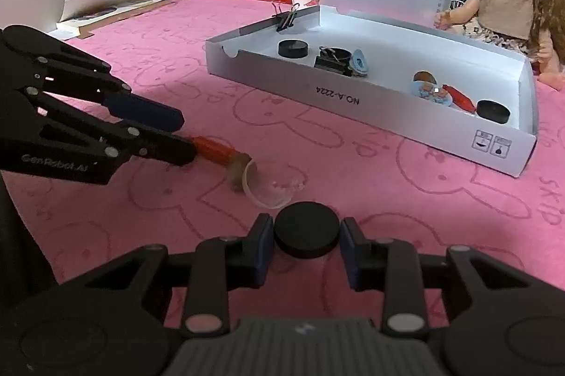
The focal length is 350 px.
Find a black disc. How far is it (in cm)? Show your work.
Pixel: (306, 233)
Opposite edges: (307, 201), (307, 259)
Size in pixels = 259 − 201 = 58 px
Actual size ≈ 2.6 cm
Depth = focal length × actual size ÷ size in pixels = 350 × 2.6 ÷ 58 = 15.7 cm
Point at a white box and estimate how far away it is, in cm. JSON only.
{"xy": [357, 105], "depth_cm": 26.2}
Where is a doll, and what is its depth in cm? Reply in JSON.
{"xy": [514, 3], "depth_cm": 40.0}
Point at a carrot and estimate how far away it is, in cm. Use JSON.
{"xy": [215, 148], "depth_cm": 21.6}
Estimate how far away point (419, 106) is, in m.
0.235
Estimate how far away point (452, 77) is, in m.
0.351
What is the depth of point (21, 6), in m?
0.475
